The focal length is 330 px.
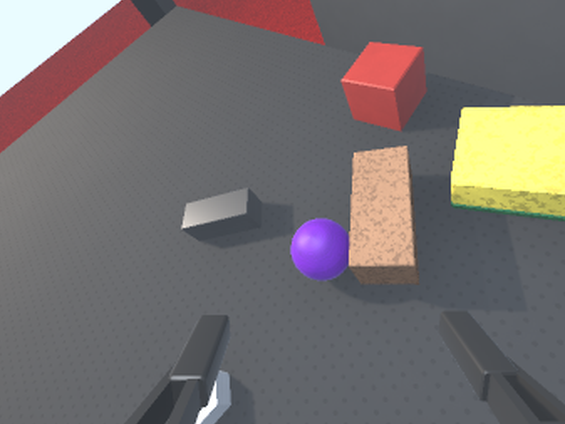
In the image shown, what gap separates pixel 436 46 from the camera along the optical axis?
0.635 meters

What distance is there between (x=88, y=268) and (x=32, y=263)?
93mm

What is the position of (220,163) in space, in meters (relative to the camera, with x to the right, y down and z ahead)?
(-0.065, -0.053, 0.350)

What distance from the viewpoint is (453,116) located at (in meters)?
0.259

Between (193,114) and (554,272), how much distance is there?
39.2 cm

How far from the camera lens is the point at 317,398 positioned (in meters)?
0.208

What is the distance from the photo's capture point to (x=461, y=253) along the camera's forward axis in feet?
0.685

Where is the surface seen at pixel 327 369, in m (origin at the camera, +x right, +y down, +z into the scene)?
(0.030, 0.099, 0.213)

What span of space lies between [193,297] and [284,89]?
240 millimetres

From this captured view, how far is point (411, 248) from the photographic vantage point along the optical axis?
0.611ft

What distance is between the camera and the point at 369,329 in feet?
0.697

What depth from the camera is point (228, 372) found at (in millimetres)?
239

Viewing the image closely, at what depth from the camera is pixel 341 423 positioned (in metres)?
0.196
